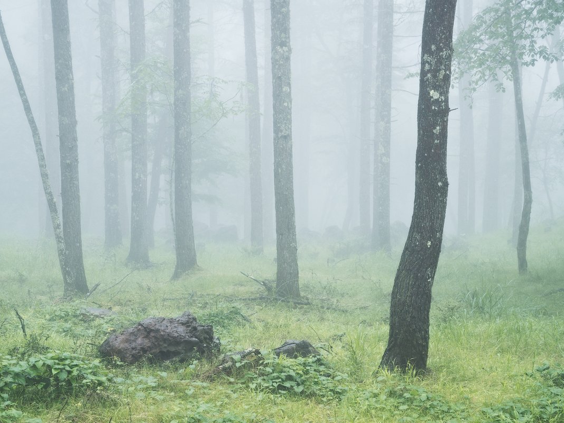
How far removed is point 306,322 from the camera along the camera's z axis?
8.40m

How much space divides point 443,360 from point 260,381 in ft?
7.87

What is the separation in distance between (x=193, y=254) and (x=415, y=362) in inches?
371

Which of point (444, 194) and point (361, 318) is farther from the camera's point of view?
point (361, 318)

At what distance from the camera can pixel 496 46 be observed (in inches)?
471

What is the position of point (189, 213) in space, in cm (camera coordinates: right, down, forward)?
(-278, 6, 1399)

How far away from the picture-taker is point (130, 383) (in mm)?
4635

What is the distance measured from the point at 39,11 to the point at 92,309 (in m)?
32.2

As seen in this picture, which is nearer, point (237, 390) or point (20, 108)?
point (237, 390)

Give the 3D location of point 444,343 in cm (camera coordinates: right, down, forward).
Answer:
(224, 182, 646)

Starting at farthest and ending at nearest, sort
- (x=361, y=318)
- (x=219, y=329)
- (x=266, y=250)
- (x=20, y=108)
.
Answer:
(x=20, y=108) → (x=266, y=250) → (x=361, y=318) → (x=219, y=329)

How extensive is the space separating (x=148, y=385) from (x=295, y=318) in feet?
14.5

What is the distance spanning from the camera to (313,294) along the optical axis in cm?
1114

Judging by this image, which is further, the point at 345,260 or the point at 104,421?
the point at 345,260

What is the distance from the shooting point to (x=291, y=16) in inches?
1354

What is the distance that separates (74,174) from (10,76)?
120ft

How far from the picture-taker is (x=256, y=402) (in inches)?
174

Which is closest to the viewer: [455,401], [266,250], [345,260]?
[455,401]

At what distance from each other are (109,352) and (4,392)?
1459 mm

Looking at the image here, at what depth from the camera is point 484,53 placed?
1225cm

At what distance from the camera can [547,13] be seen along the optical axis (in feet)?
37.0

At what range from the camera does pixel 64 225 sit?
11.1m

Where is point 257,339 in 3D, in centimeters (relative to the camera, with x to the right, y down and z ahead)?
(-38, 194, 710)
